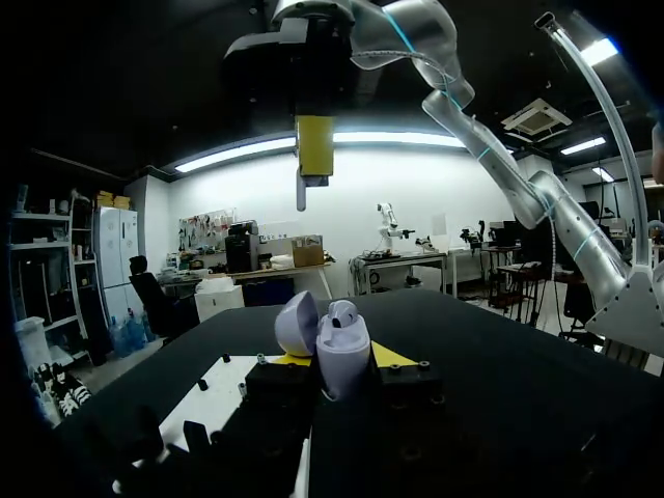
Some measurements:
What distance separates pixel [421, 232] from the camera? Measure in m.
About 3.114 m

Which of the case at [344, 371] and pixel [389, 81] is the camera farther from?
Pixel [389, 81]

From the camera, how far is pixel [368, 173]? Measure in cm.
About 308.8 cm

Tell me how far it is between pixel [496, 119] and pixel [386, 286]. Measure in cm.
About 344.4 cm

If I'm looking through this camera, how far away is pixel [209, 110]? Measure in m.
About 2.104 m

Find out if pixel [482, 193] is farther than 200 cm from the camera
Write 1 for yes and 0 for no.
1

